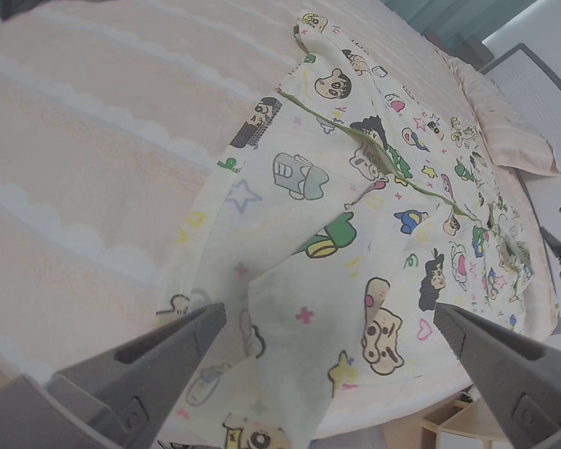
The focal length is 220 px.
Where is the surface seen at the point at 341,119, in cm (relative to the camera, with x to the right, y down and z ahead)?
(5.6, -10.2, 19.3)

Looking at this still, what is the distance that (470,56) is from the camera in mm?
834

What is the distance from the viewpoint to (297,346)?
11.9 cm

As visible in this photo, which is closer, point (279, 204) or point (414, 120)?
point (279, 204)

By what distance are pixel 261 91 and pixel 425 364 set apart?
10.98 inches

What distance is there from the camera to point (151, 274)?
0.110 m

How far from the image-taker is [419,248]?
0.603ft

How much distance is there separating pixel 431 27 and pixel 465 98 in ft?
3.260

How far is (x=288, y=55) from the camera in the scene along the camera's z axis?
0.685 feet

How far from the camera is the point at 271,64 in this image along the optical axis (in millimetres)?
194

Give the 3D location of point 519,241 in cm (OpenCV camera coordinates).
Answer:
(52.5, 5.6, 31.6)

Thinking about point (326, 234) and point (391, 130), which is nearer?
point (326, 234)

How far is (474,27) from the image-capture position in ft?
2.511

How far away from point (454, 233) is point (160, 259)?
0.981 feet

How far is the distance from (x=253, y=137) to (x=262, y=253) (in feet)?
0.287

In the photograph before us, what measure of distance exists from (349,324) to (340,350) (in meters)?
0.017

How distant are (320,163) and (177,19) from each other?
216mm

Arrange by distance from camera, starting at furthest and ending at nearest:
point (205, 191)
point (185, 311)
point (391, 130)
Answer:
point (391, 130), point (205, 191), point (185, 311)

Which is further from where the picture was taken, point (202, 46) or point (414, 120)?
point (414, 120)

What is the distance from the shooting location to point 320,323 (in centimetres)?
12.6

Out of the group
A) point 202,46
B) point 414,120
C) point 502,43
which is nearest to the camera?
point 202,46

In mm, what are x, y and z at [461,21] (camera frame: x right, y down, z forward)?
(1151, -1375, 781)

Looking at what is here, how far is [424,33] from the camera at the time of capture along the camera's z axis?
3.184 ft
